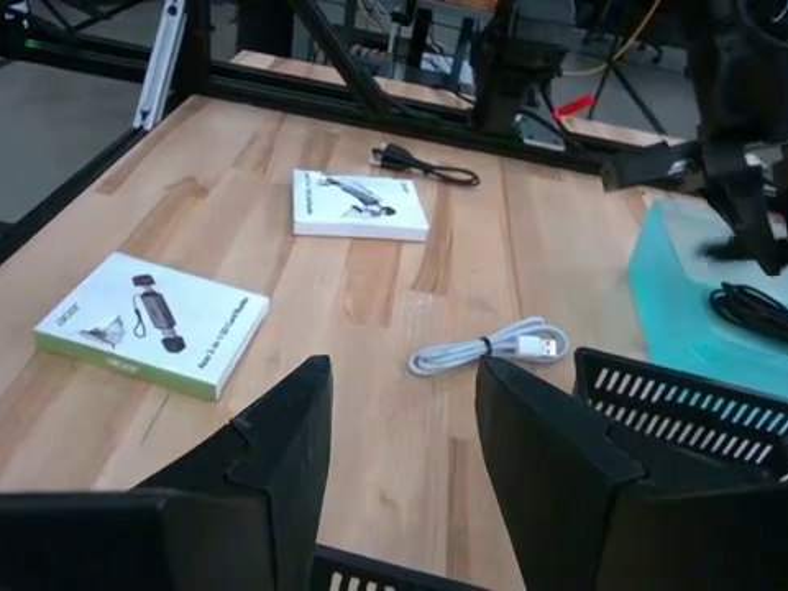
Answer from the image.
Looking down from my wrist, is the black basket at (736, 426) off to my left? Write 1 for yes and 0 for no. 0
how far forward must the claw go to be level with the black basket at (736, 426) about 0.173m
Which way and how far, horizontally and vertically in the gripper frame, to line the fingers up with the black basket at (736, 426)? 0.208m right / 0.128m down
